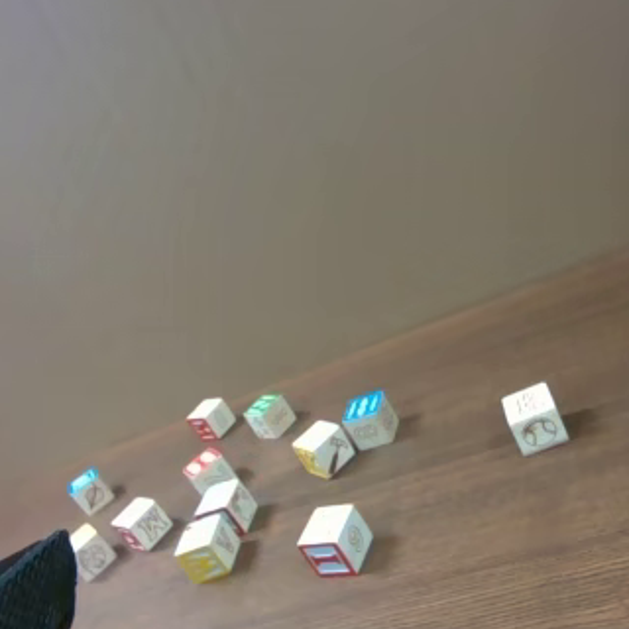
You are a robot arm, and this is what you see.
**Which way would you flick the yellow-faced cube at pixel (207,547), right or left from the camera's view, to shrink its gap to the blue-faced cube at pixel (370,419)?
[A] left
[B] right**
B

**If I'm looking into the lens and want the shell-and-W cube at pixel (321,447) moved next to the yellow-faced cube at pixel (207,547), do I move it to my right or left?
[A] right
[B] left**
A

